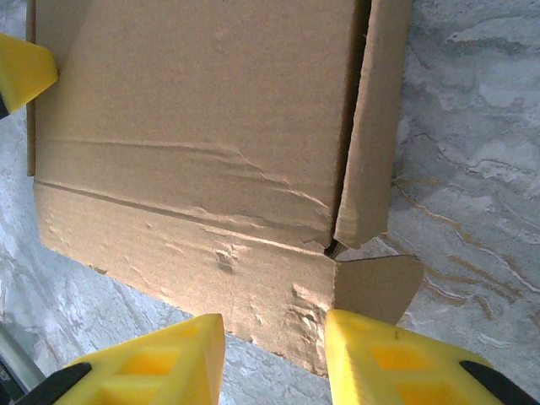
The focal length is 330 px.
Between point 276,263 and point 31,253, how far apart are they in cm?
29.9

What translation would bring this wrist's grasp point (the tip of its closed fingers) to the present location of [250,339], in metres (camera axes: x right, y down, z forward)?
(-0.008, 0.011, 0.017)

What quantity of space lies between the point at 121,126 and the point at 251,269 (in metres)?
0.089

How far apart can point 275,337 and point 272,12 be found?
10.0 cm

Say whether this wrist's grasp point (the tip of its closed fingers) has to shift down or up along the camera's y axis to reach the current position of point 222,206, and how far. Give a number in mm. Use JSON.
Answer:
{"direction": "up", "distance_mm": 34}

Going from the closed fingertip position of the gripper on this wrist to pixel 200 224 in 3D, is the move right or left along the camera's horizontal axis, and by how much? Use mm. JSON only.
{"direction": "left", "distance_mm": 27}

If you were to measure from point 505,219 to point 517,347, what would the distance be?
0.132 feet

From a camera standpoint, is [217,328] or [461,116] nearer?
[217,328]

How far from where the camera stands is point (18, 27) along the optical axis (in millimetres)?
290

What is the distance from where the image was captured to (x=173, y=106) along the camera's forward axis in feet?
0.411

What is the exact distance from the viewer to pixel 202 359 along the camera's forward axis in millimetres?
68

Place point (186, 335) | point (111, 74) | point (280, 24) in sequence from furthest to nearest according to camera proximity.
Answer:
point (111, 74) > point (280, 24) > point (186, 335)

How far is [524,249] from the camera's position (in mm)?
101

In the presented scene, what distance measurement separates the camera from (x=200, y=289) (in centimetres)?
12.2

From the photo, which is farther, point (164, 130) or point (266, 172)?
point (164, 130)

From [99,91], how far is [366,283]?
0.471 ft

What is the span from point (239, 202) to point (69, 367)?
0.206ft

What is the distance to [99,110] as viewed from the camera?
15.3 cm

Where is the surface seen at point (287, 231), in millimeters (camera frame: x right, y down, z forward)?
(5, 9, 99)

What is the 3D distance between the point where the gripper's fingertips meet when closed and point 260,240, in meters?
0.027

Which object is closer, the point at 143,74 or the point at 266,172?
the point at 266,172

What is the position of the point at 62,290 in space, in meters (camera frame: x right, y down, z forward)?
(-0.172, 0.073, 0.270)

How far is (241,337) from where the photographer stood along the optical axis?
4.44 inches

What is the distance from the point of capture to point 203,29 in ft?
0.375

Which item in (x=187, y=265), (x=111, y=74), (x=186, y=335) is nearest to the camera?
(x=186, y=335)

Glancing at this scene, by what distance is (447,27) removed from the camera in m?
0.109

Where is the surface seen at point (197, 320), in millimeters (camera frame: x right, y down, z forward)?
(-19, 30, 85)
